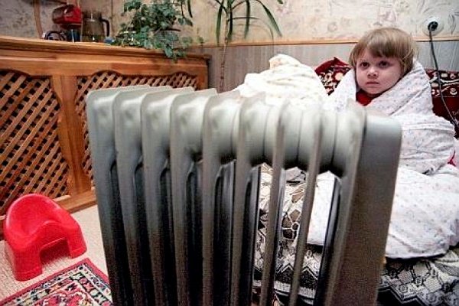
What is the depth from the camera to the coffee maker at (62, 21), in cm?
169.5
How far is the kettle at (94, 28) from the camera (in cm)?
176.8
